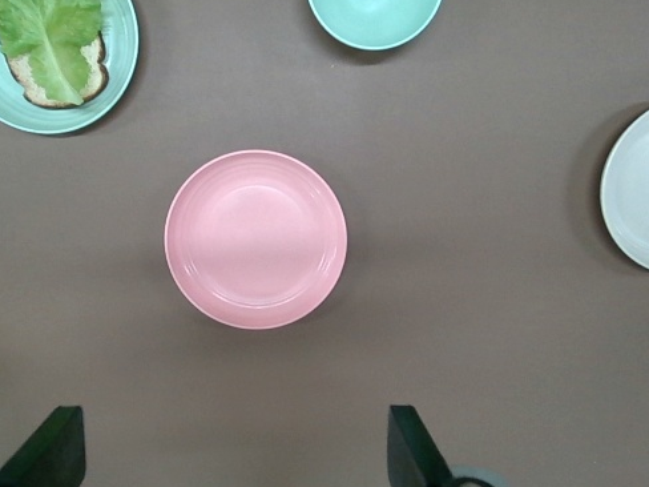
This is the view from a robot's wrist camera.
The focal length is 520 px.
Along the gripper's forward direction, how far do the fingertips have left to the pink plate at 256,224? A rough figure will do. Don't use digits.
Sixteen inches
